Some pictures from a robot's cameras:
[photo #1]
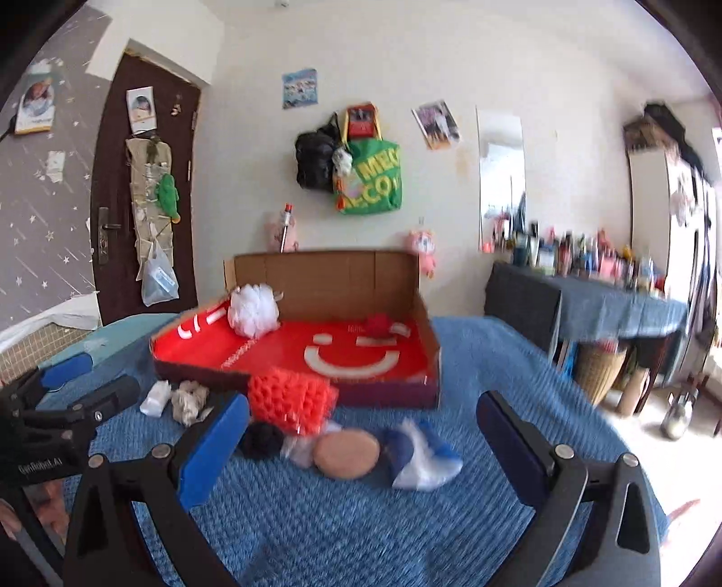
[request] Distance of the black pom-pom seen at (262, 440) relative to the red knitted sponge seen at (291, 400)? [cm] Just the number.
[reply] 4.3
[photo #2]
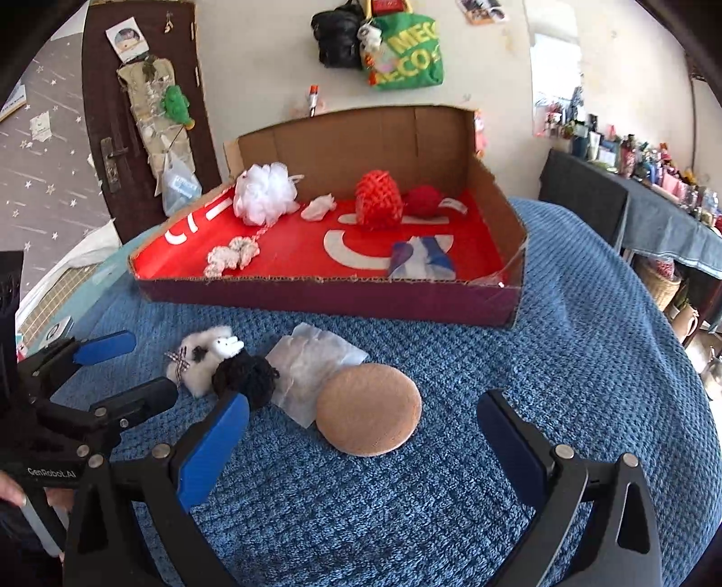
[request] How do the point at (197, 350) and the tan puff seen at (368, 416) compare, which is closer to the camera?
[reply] tan puff seen at (368, 416)
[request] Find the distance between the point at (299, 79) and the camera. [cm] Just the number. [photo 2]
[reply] 96.6
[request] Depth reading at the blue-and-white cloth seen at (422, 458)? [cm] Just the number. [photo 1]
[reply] 18.9
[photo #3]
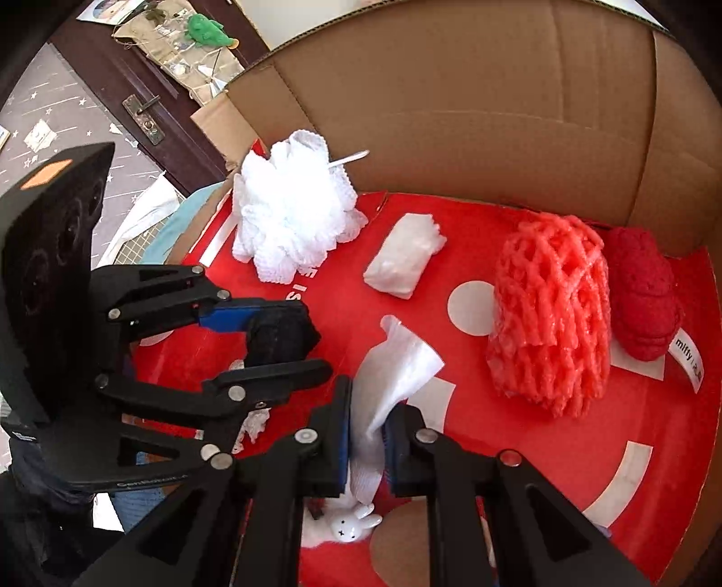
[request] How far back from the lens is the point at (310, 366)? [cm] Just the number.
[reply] 12.3
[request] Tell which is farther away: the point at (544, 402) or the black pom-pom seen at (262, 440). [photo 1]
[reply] point at (544, 402)
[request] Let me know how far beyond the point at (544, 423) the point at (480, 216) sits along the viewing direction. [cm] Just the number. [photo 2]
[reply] 13.5
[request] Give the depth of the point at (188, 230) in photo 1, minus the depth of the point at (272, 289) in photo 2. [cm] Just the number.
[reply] 126.0
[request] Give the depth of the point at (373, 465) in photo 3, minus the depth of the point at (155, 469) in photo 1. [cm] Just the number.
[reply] 4.8
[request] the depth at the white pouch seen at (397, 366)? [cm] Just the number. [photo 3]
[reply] 8.5
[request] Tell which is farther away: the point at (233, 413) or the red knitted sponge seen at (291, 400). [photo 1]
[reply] red knitted sponge seen at (291, 400)
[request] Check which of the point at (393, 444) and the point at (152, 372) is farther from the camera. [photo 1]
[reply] point at (152, 372)
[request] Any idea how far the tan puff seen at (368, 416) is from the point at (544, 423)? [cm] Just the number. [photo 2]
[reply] 9.7
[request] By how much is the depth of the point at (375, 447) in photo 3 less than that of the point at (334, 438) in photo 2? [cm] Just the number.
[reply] 3.2
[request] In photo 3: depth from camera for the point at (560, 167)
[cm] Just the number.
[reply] 10.5
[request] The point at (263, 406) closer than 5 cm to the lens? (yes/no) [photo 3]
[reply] No.
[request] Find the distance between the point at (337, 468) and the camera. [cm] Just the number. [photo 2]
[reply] 11.9
